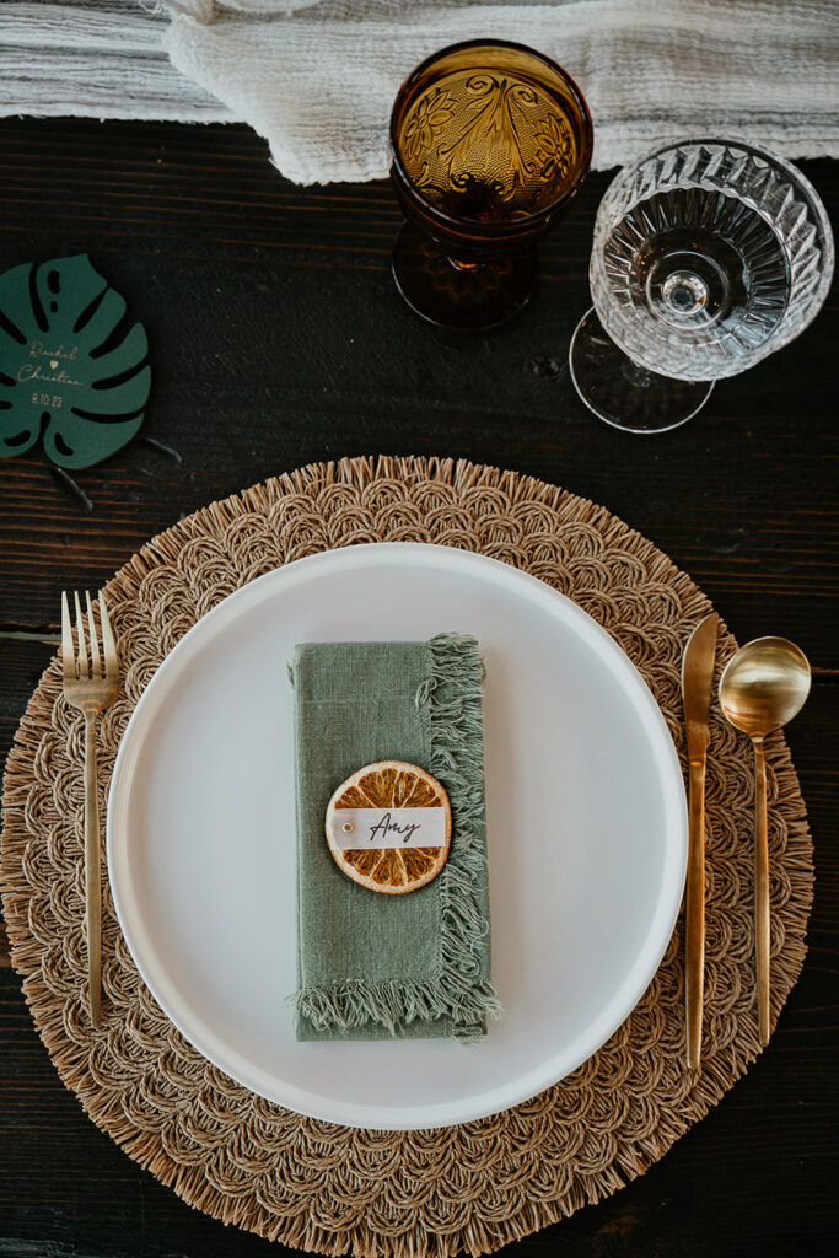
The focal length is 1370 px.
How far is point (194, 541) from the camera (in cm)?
69.3
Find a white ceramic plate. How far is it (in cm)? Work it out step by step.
Position in the image: (536, 810)
Edge pixels: (108, 831), (682, 836)
Size in the image = √((682 − 108)² + (836 − 831)²) = 574 px
True size ≈ 27.4 cm
Depth = focal length × true size / size in the image = 1370 × 27.4 / 574 = 65.4 cm
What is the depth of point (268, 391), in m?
0.72
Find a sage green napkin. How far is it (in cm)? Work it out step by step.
Position in the image: (365, 925)
Edge pixels: (387, 641), (396, 1035)
Size in the image = √((396 − 387)² + (1035 − 641)²) = 394 px
True size ≈ 17.9 cm
Depth = focal length × true size / size in the image = 1370 × 17.9 / 394 = 62.2 cm
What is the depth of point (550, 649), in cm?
66.8
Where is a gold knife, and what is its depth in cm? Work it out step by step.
Position in the image: (697, 767)
Edge pixels: (693, 1068), (713, 612)
Size in the image = √((713 − 693)² + (1068 − 612)²) = 456 px
True size ≈ 22.7 cm
Depth = focal length × true size / size in the image = 1370 × 22.7 / 456 = 68.2 cm
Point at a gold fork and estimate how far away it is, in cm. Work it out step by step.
Position in the image: (92, 699)
Edge pixels: (89, 593), (96, 1025)
Size in the image = √((96 − 89)² + (1025 − 593)²) = 432 px
True size ≈ 21.1 cm
Depth = focal length × true size / size in the image = 1370 × 21.1 / 432 = 66.9 cm
